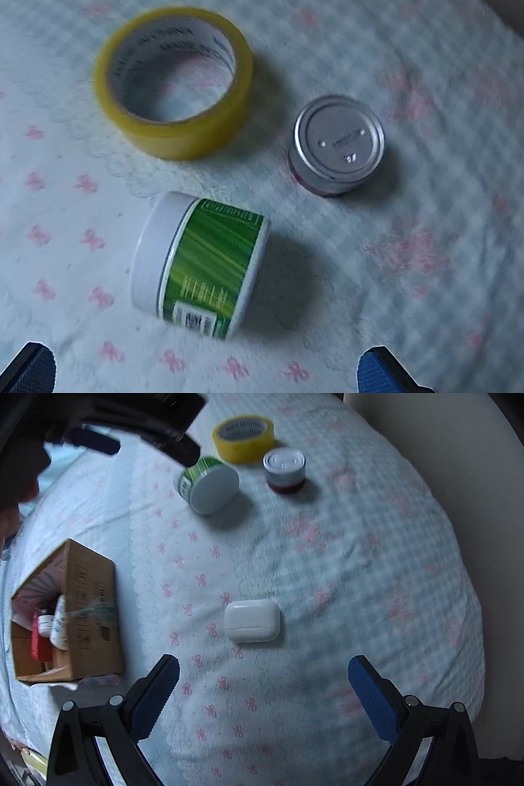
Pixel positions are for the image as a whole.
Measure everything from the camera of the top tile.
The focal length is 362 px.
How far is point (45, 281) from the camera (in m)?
0.22
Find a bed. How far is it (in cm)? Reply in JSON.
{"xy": [472, 262], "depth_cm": 19.7}
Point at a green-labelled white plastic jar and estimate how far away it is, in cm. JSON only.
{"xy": [201, 266], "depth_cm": 15.3}
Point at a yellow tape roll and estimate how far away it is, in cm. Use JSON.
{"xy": [176, 82], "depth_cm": 22.1}
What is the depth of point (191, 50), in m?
0.22
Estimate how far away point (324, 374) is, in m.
0.20
